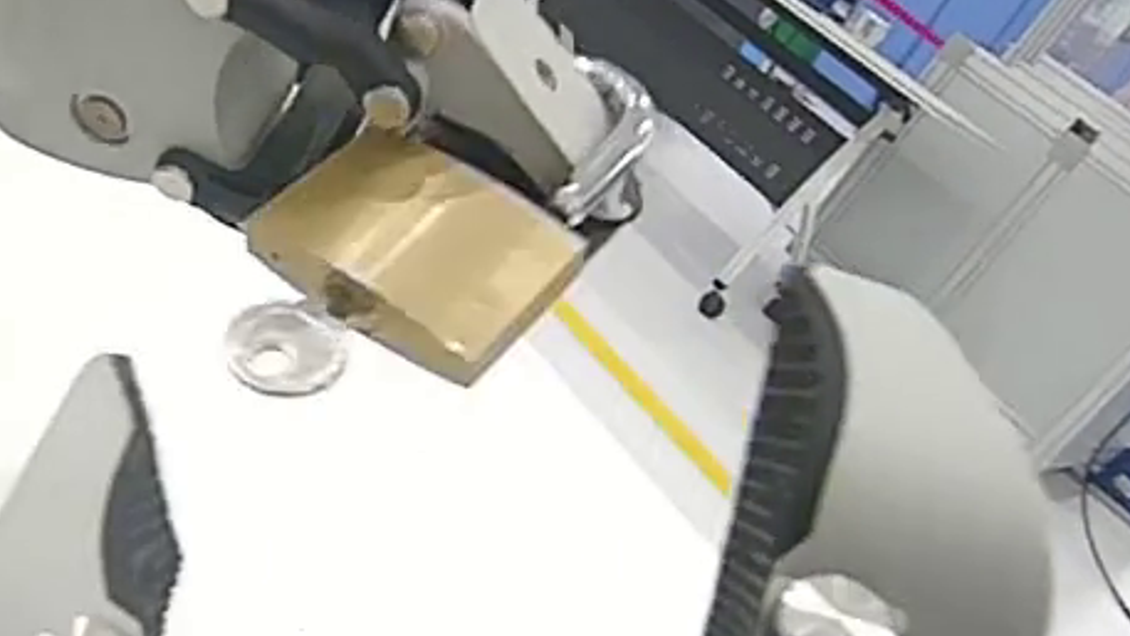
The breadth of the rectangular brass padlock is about 3 cm.
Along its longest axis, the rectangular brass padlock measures 5 cm.
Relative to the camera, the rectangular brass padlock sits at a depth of 20 cm.
